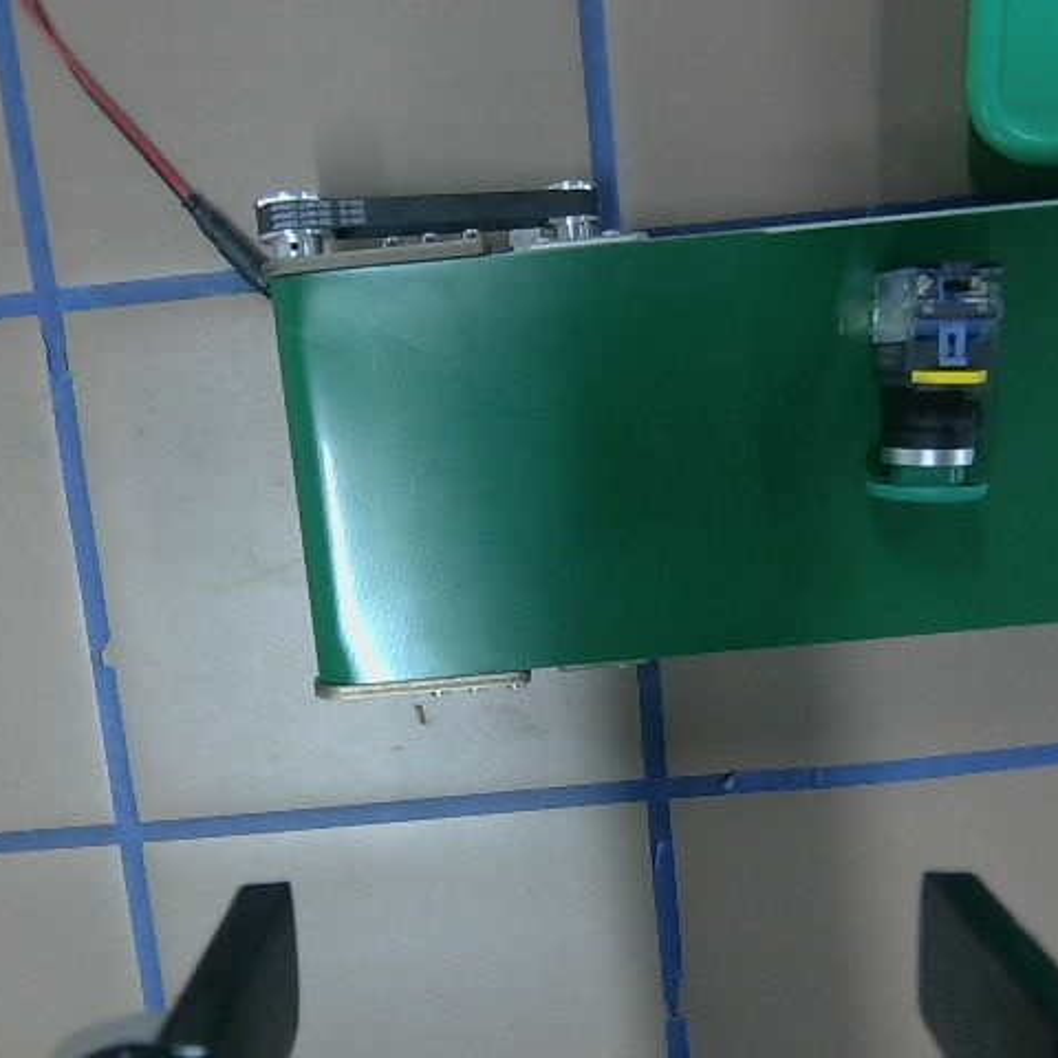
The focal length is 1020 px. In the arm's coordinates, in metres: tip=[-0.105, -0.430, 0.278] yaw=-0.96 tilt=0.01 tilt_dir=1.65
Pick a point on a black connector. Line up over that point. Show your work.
Black connector: at (232, 243)
Where the gripper would land: (564, 628)
Error right in the picture ≈ -0.132 m
Error up in the picture ≈ 0.151 m
Picture right, in the arm's axes = (cos(yaw), sin(yaw)) = (cos(-0.96), sin(-0.96)) = (0.574, -0.819)
Picture up, in the arm's axes = (-sin(yaw), cos(yaw)) = (0.819, 0.574)
Move = error right × picture right + error up × picture up = -0.132 × (0.574, -0.819) + 0.151 × (0.819, 0.574) = (0.048, 0.195) m
Goal = tip + move = (-0.105, -0.430) + (0.048, 0.195) = (-0.057, -0.235) m
Distance to move = √(0.048² + 0.195²) = 0.201 m
Lined up to begin with (within 0.02 m)? 0.201 ≥ 0.02, so no
